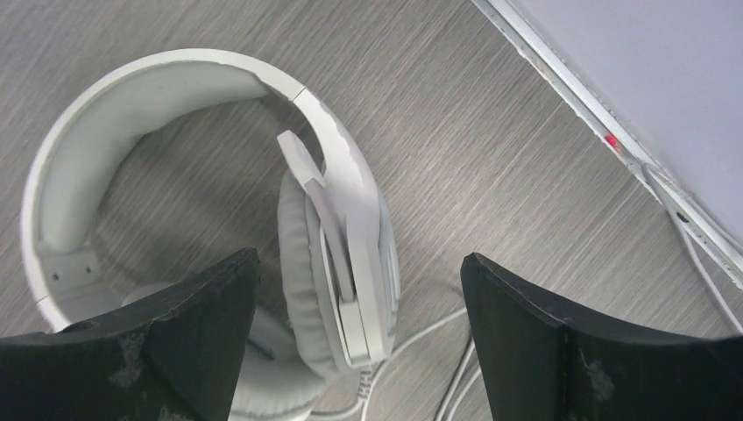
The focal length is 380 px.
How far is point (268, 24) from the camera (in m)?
0.235
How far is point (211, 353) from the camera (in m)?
0.104
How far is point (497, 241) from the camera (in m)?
0.277
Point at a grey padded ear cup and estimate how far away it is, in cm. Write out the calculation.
Position in the image: (302, 267)
Opposite edges: (282, 178), (328, 376)
Apparent size = sqrt((328 - 282)**2 + (376 - 178)**2) = 203 px
Real size ~ 9.7 cm
Distance = focal length * real size / apparent size = 380 * 9.7 / 203 = 18.2 cm
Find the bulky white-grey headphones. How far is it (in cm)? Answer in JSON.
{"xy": [336, 241], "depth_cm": 16.6}
